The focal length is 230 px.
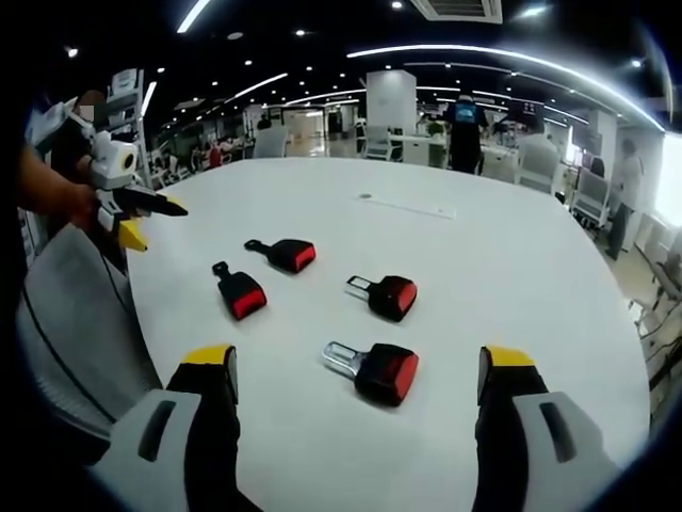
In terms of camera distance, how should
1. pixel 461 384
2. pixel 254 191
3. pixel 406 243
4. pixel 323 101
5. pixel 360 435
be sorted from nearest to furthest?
1. pixel 360 435
2. pixel 461 384
3. pixel 406 243
4. pixel 254 191
5. pixel 323 101

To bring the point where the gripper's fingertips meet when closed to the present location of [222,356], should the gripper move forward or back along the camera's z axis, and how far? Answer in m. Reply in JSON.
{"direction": "back", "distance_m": 0.056}

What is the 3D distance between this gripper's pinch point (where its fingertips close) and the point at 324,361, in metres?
0.112

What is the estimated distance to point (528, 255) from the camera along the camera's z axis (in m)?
0.369

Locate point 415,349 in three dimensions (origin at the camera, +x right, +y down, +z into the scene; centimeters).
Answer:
(7.3, 10.8, 22.5)

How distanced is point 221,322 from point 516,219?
2.481ft

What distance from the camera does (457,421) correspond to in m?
0.144

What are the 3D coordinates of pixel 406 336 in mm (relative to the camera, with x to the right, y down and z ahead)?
(67, 99, 242)

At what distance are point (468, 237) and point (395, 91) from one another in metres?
5.492

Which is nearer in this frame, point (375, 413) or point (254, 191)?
point (375, 413)

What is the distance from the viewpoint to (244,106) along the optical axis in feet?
18.307

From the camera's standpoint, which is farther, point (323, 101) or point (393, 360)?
point (323, 101)

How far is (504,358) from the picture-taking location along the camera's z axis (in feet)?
0.200

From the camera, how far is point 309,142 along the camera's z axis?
5762mm

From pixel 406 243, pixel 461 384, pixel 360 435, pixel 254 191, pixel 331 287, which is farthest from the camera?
pixel 254 191

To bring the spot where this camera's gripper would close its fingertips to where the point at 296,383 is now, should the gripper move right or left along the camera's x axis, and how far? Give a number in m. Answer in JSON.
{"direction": "left", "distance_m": 0.056}

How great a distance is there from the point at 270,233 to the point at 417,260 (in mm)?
326

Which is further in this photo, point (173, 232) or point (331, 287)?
point (173, 232)

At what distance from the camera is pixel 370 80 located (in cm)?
450.4

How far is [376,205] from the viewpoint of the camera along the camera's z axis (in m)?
0.620

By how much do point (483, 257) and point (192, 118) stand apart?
25.558ft

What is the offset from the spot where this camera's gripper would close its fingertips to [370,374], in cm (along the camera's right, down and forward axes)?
(1.5, 4.6, 5.0)

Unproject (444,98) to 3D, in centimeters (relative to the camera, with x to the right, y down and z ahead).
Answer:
(286.1, -452.8, 512.1)

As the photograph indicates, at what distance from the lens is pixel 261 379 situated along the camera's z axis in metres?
0.196

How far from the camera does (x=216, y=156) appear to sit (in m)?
4.042

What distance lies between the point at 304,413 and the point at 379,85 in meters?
6.053

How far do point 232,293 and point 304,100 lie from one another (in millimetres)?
7852
